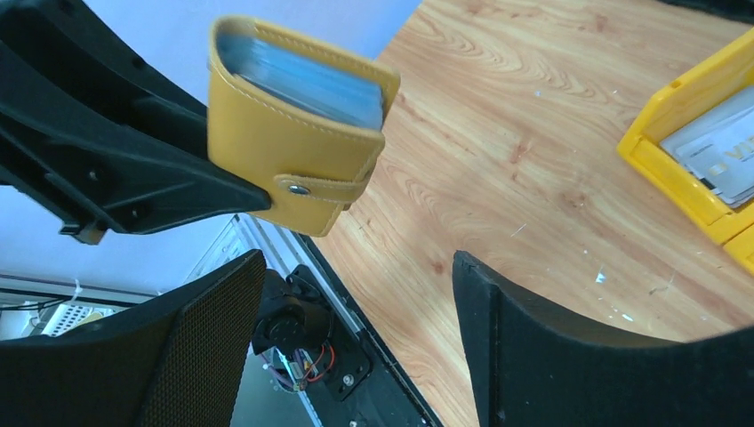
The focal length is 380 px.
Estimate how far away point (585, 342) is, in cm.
6.3
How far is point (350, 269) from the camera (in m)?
0.542
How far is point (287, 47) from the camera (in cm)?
14.0
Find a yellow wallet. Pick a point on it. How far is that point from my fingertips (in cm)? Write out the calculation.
Where the fingertips would meet: at (358, 261), depth ~ 14.9 cm
Yellow wallet: at (305, 156), depth ~ 15.4 cm
Ahead = object depth - fingertip depth = 15.4 - 14.9 = 0.5 cm
Right of the fingertips ~ -2.1 cm
Down from the fingertips ~ -4.2 cm
Distance = sqrt(ahead**2 + right**2 + down**2) = sqrt(0.5**2 + (-2.1)**2 + (-4.2)**2) = 4.7 cm
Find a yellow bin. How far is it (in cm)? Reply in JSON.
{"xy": [721, 76], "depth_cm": 32.1}
